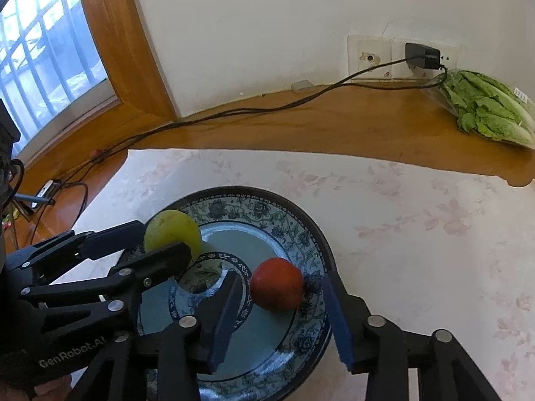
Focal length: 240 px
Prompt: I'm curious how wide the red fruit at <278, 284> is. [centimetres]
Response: 3.1 cm

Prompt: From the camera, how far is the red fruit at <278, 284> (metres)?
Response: 0.124 m

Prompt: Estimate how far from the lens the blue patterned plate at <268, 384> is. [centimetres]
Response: 10.5 cm

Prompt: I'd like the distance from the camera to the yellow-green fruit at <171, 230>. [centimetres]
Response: 14.3 cm

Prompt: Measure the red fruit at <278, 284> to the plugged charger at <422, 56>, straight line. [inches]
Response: 16.4 in

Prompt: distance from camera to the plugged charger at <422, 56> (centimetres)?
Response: 27.2 cm

